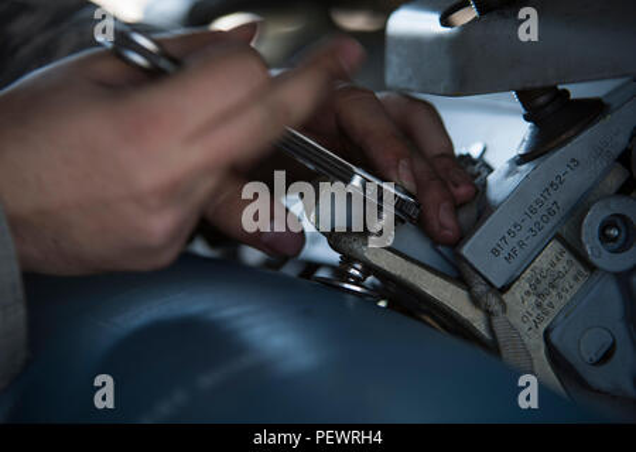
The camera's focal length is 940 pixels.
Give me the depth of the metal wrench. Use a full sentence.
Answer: Relative to the camera, the metal wrench sits at a depth of 43.2 centimeters.
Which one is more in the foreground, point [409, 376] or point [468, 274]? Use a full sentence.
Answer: Comparing point [409, 376] with point [468, 274], the nearer to the camera is point [409, 376].
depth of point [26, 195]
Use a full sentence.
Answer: Measured from the camera, point [26, 195] is 40.4 centimeters away.
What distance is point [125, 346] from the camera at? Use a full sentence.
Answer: The z-distance from the camera to point [125, 346] is 41.7 centimeters.
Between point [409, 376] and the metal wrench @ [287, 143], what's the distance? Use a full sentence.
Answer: As the crow flies, point [409, 376] to the metal wrench @ [287, 143] is 12.0 centimeters.
